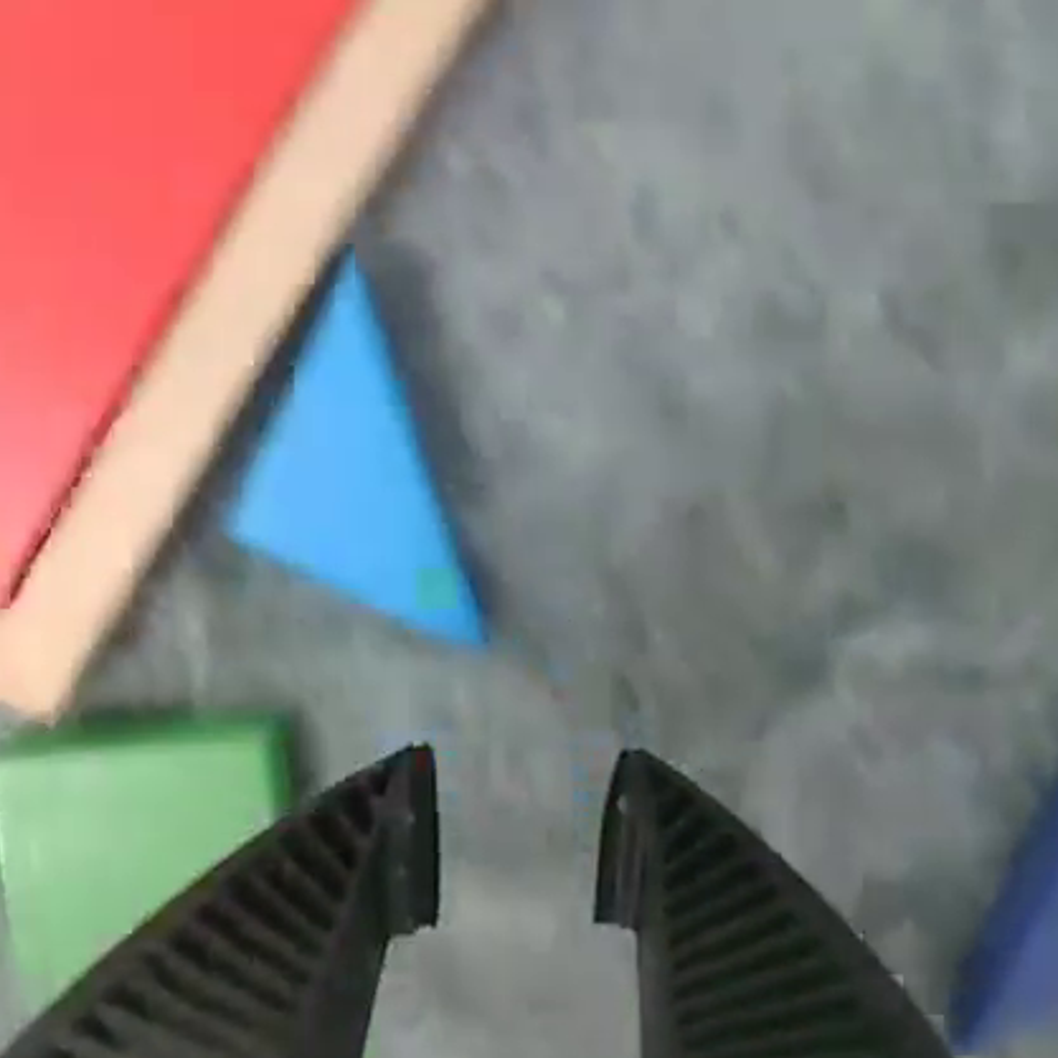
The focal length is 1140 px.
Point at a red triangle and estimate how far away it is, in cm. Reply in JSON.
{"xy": [49, 153], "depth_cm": 12.2}
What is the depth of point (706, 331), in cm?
14.1
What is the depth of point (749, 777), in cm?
15.4
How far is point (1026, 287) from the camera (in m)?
0.14
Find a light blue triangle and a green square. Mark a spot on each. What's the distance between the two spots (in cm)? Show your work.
Light blue triangle: at (336, 496), depth ≈ 13.4 cm
Green square: at (110, 813), depth ≈ 14.3 cm
Difference in the image plane ≈ 4.9 cm
Depth difference = 14.3 − 13.4 = 0.9 cm
Straight-line distance = √(difference in the image plane² + depth difference²) = √(4.9² + 0.9²) = 5.0 cm
